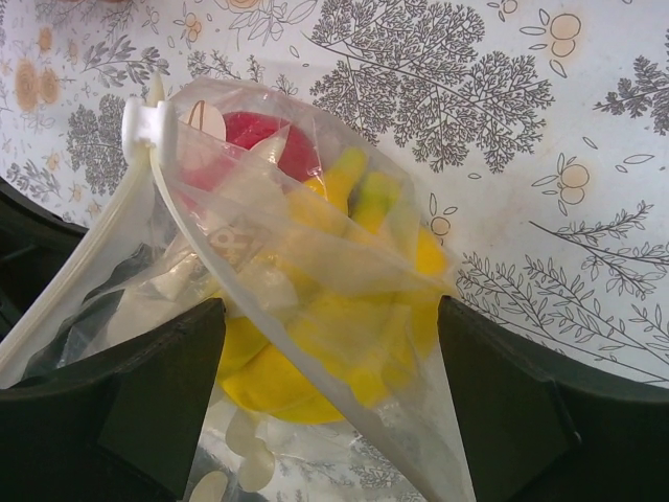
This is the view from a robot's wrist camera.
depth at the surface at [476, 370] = 11.1cm.
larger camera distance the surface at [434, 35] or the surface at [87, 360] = The surface at [434, 35].
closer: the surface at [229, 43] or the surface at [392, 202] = The surface at [392, 202].
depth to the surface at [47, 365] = 16.0cm.
